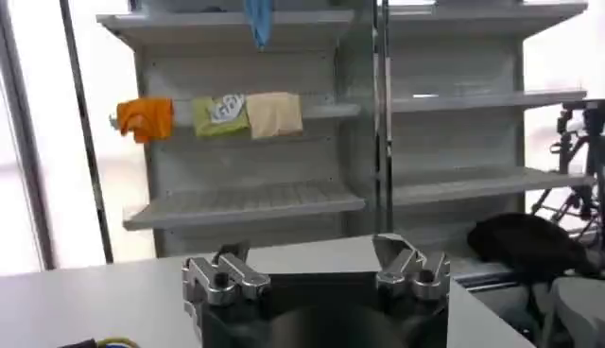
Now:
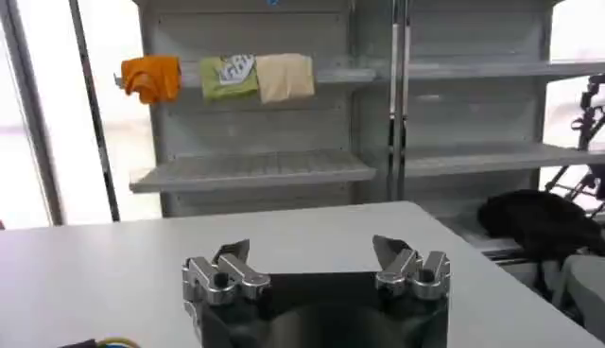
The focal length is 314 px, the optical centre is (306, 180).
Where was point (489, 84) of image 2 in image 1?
[469, 114]
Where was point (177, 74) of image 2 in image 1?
[170, 114]
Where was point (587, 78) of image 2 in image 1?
[561, 104]
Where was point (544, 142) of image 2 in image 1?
[526, 166]
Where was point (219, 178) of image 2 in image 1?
[212, 213]
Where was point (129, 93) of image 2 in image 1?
[123, 133]
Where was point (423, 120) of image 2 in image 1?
[408, 150]
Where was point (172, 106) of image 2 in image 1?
[166, 144]
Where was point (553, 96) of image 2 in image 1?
[530, 123]
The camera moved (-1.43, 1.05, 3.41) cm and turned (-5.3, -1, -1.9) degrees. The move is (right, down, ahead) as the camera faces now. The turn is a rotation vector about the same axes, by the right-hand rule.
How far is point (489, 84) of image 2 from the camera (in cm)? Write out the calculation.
Match in image 1: (469, 114)
Lens distortion: small
With the camera's turn undone = (469, 114) rotated by (5.3, 1, 1.9) degrees = (483, 88)
Shift in x = 483 - 489 = -6 px, too small to triangulate
Estimated depth ~ 154.9 cm
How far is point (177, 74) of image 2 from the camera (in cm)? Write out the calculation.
Match in image 1: (170, 114)
Lens distortion: small
With the camera's turn undone = (170, 114) rotated by (5.3, 1, 1.9) degrees = (176, 79)
Shift in y = 79 - 74 = 5 px, too small to triangulate
Estimated depth ~ 105.4 cm
